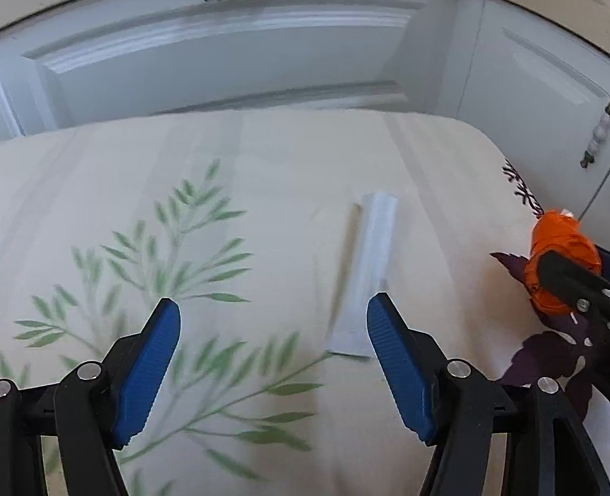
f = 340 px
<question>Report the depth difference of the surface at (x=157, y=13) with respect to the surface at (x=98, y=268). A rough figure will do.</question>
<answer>18 cm</answer>
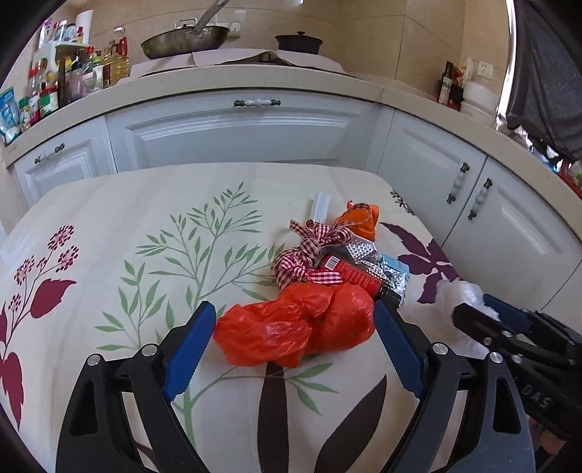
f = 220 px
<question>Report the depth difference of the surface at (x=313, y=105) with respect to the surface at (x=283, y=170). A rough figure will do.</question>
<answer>20 cm</answer>
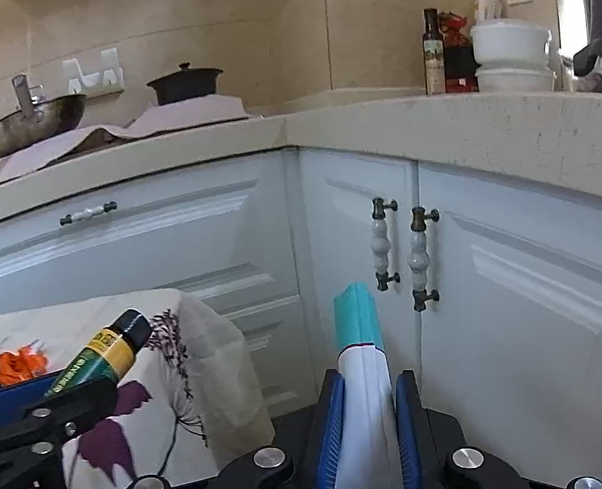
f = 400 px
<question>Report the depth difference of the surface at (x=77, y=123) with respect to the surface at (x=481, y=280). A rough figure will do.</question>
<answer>54 cm</answer>
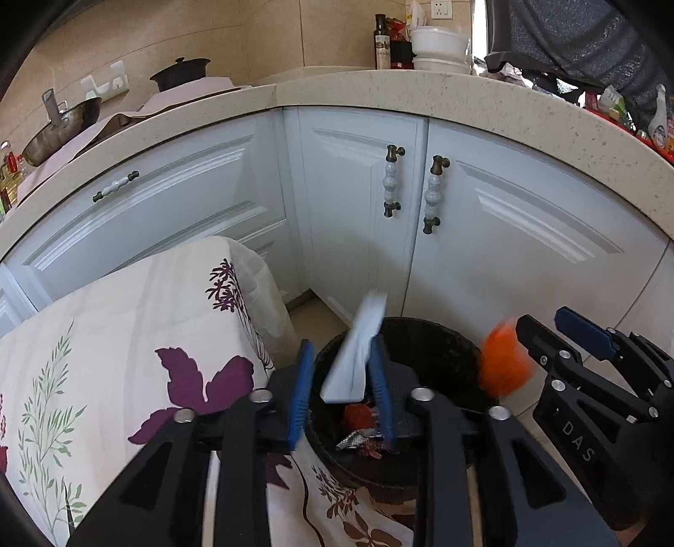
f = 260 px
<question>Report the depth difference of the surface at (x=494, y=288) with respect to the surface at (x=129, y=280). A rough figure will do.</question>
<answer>9 cm</answer>
